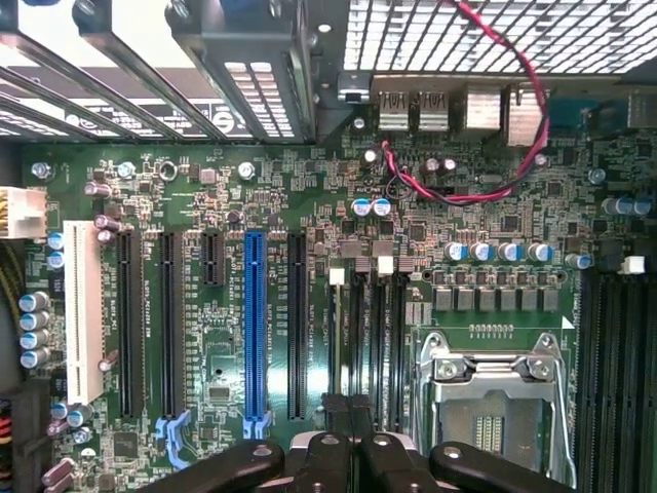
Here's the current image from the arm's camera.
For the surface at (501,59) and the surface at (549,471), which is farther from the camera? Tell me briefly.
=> Probably the surface at (549,471).
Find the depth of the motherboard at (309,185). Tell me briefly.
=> About 19.8 cm from the camera.
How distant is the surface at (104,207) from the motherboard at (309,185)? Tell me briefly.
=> roughly 10.2 cm
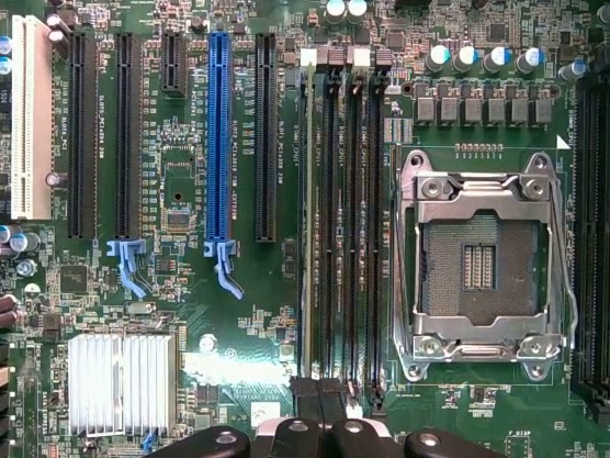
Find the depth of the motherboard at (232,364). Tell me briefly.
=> About 19.7 cm from the camera.
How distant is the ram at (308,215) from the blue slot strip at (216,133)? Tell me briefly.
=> roughly 5.6 cm
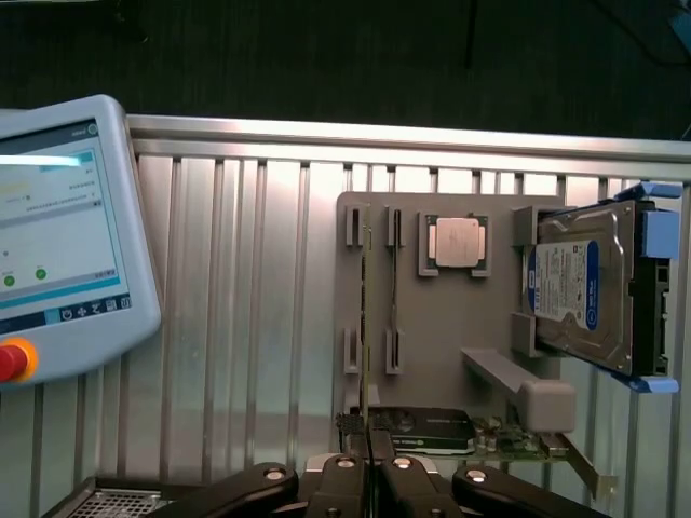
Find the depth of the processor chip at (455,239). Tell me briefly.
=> About 37.3 cm from the camera.
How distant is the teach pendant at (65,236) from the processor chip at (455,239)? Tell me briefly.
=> roughly 33.4 cm
